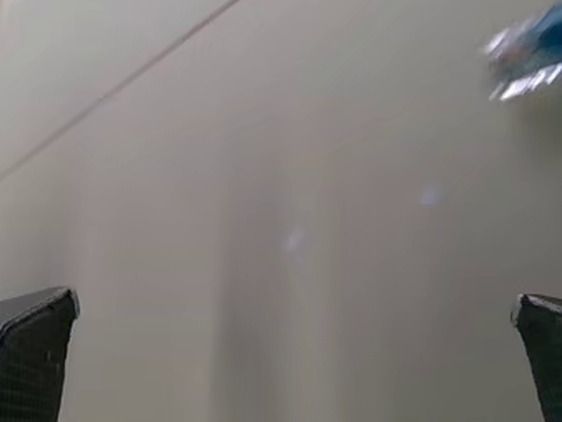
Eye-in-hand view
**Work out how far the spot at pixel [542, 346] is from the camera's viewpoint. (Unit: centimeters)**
The distance from the camera to the spot at pixel [542, 346] is 9.5 cm.

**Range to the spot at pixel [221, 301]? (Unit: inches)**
In camera coordinates, the spot at pixel [221, 301] has a depth of 6.7 in.

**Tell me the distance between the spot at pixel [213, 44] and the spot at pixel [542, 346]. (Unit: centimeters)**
The distance from the spot at pixel [213, 44] to the spot at pixel [542, 346] is 15.9 cm.

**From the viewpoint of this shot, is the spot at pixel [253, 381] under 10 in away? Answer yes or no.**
yes

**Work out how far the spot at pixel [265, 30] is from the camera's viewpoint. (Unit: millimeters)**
The range from the camera to the spot at pixel [265, 30] is 206 mm.

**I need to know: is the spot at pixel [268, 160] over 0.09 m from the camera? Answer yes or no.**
yes

